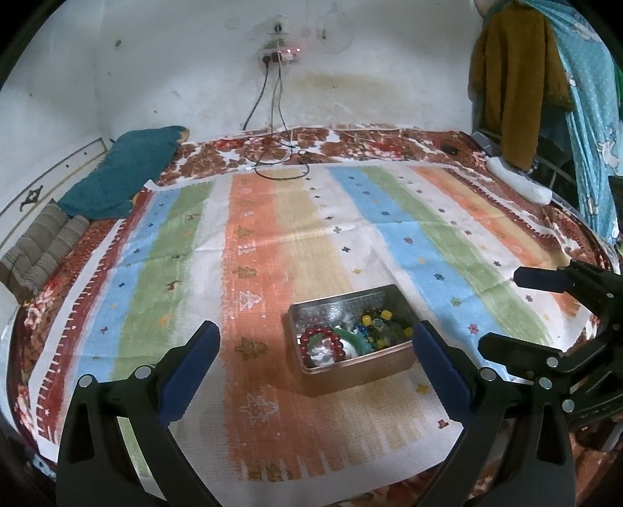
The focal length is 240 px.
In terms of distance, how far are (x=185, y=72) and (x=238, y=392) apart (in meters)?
1.245

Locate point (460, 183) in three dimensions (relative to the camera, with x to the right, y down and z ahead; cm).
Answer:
(56.2, -28.5, 78.0)

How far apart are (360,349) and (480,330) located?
0.665 ft

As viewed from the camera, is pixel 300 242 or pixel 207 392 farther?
pixel 300 242

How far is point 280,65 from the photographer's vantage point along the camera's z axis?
0.820 m

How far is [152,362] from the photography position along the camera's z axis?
25.5cm

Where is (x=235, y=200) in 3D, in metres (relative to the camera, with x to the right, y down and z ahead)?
(-0.217, -0.152, 0.610)

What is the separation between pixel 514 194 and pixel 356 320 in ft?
3.315

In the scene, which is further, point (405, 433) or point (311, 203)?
point (311, 203)

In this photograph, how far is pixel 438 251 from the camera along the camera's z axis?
462 mm

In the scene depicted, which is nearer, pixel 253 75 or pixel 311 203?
pixel 311 203

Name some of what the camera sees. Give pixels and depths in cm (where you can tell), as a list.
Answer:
- green bangle [356,339]
- red-brown floral bedcover [351,144]: 96.9 cm
- dark red beaded bracelet [323,343]

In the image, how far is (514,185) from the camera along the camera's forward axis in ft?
2.593

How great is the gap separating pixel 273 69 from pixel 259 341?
1110mm

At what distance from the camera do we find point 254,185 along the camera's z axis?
683mm

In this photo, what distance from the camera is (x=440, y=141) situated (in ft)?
3.442

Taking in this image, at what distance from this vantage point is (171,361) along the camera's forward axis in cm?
7.3

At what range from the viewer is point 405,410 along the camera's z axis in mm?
219
